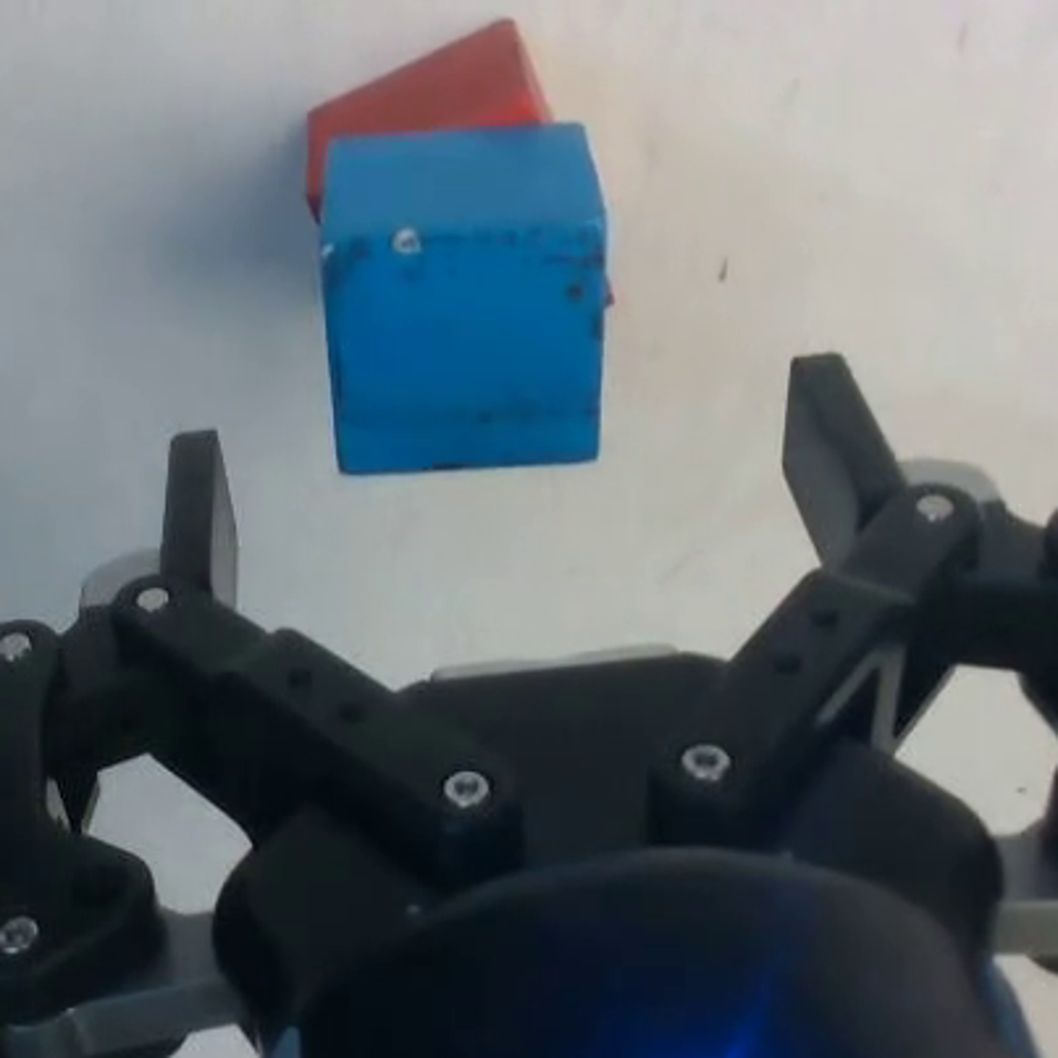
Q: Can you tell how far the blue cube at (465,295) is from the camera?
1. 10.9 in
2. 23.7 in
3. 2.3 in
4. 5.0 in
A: 1
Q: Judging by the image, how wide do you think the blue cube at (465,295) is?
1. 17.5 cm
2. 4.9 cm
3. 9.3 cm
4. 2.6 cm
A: 2
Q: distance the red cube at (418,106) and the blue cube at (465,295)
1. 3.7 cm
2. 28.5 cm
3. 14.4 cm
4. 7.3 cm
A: 4
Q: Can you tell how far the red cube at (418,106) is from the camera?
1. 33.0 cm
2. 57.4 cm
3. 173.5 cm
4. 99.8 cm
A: 1
